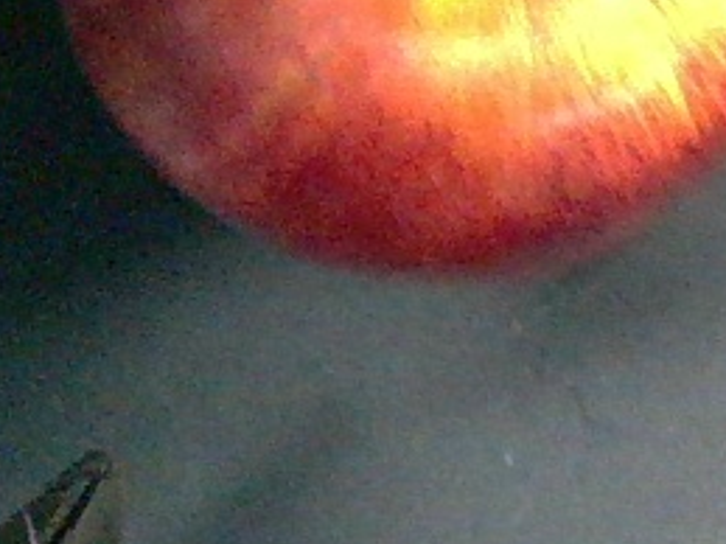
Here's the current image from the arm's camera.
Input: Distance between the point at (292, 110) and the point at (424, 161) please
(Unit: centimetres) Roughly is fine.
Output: Straight line: 1cm.
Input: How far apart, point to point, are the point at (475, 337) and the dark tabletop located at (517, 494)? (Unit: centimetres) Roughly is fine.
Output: That's roughly 2cm.
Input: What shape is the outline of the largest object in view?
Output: Rounded, like a ball
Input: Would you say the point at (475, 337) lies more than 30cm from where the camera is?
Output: no
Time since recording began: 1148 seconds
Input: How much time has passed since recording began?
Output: 1148 seconds
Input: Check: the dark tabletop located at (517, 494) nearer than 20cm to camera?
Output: yes
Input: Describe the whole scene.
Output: A round, fruit-like object with mottled red and yellow skin fills the upper part of the view, cut off by the top edge. It is over a plain grey surface that falls into dark shadow on the left. The tip of a dark gripper finger pokes in at the bottom left corner, and the image is grainy.
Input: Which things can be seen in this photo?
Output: A round red and yellow fruit-like object, a plain grey surface, and the tip of a dark gripper finger.
